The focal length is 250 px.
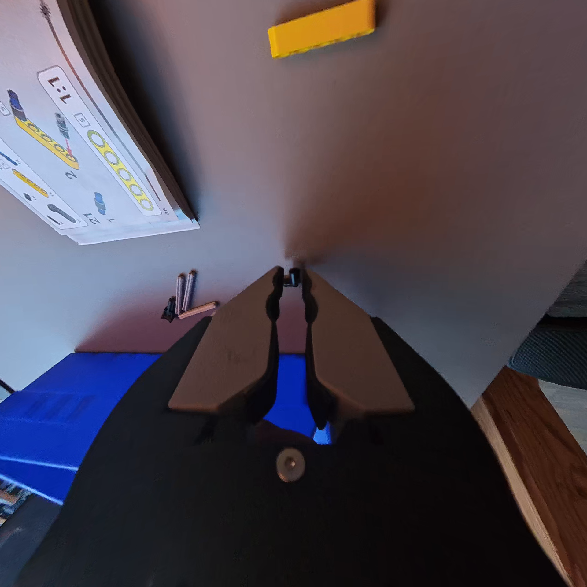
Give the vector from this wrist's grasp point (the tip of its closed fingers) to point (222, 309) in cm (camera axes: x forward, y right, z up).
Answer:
(-5.4, -2.8, -2.1)

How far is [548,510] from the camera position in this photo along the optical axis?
53.0 cm

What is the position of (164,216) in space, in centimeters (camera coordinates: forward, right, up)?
(13.8, -7.2, 4.3)

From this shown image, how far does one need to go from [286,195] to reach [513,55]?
0.333 ft

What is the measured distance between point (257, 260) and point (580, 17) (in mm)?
161

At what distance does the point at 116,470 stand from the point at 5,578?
160.0 cm

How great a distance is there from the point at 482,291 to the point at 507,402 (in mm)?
810

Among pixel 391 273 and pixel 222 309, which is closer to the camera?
pixel 222 309

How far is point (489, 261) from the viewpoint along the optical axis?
138 mm

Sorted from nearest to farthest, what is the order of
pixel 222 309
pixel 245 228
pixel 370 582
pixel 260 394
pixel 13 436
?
pixel 370 582 → pixel 260 394 → pixel 222 309 → pixel 245 228 → pixel 13 436

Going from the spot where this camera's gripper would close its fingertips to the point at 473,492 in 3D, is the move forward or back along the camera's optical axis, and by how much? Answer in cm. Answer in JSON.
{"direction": "back", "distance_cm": 10.3}

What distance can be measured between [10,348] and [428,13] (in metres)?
0.461

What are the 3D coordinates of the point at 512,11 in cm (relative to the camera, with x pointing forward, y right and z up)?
(8.5, 7.5, 9.7)

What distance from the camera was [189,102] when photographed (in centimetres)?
11.6

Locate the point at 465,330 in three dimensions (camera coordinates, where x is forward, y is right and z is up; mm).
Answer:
(169, 118, -25)

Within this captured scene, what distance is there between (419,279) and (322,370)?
10.8cm

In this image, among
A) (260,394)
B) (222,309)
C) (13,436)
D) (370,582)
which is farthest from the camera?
(13,436)

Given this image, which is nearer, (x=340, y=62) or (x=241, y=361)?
(x=241, y=361)

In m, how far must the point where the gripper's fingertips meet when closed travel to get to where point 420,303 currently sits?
0.087

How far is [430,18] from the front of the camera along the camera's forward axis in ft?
0.291

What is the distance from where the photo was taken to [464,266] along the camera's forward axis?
0.142 m

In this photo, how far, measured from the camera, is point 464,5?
86mm

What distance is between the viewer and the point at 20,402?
20.9 centimetres

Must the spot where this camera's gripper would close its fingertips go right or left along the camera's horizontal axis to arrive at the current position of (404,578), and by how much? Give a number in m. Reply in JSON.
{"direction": "right", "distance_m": 0.017}

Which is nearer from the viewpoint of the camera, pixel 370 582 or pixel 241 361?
pixel 370 582

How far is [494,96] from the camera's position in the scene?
0.098m

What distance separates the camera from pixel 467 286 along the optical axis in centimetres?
14.9
